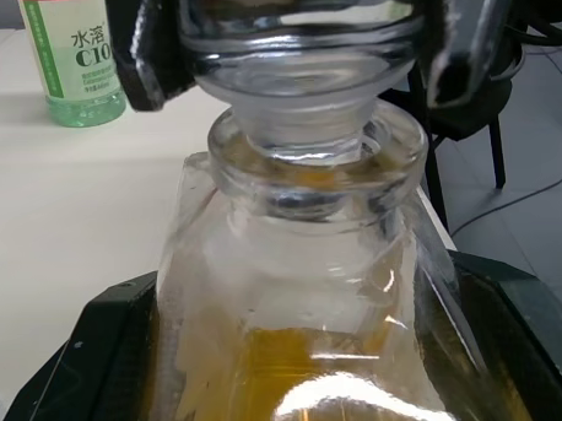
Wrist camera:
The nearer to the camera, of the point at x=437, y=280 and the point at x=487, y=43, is the point at x=487, y=43.
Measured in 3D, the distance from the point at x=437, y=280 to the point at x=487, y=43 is 0.037 meters.
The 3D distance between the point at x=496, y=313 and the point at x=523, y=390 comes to 0.011 meters.
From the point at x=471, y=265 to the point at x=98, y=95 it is 0.353 meters.
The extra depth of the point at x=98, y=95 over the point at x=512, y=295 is 0.300 meters.
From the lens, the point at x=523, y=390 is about 0.065 meters away.
